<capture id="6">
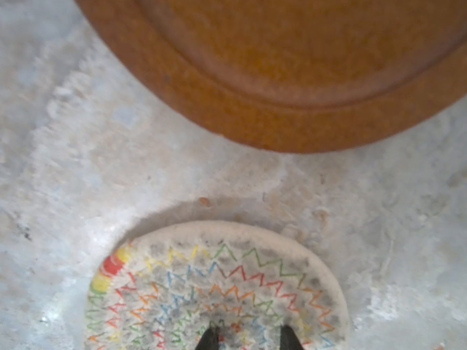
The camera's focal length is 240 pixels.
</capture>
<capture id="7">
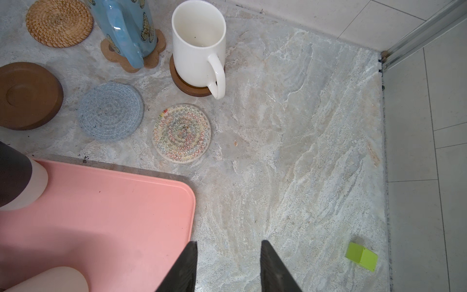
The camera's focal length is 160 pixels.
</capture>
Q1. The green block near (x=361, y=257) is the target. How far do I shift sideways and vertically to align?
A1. right: 244 millimetres and down: 190 millimetres

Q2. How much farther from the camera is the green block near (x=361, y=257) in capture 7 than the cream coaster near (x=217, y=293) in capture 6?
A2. 205 millimetres

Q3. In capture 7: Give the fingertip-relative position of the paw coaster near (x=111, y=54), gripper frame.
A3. left: 210 millimetres, up: 110 millimetres and forward: 301 millimetres

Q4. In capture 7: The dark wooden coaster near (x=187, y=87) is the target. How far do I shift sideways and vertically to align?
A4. left: 70 millimetres and up: 57 millimetres

